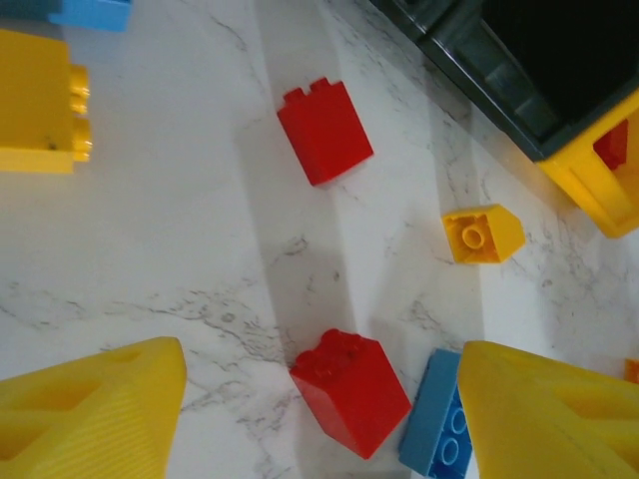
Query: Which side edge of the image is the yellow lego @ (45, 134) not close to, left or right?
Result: Right.
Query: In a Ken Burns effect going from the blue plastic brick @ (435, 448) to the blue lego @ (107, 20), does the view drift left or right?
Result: Left.
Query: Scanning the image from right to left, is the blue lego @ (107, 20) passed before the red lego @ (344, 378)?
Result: No.
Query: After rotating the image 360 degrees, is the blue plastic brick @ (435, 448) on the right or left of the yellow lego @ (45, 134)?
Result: Right.
